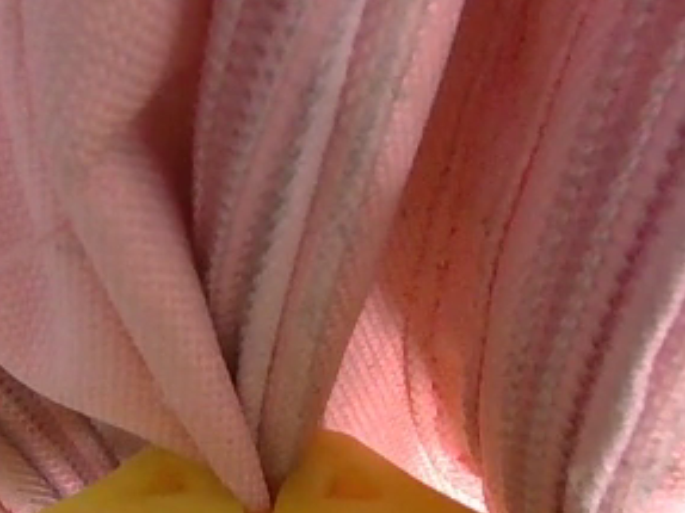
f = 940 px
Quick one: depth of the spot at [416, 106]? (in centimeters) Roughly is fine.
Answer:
That's 7 cm.
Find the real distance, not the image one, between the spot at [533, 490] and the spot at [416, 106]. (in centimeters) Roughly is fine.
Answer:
roughly 3 cm
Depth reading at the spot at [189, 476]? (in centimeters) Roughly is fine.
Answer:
The camera is 8 cm from the spot at [189, 476].
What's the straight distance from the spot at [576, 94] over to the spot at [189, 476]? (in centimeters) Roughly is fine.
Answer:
Roughly 5 cm.
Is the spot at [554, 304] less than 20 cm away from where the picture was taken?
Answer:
Yes
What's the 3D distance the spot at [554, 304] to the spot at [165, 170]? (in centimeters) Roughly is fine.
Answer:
roughly 3 cm
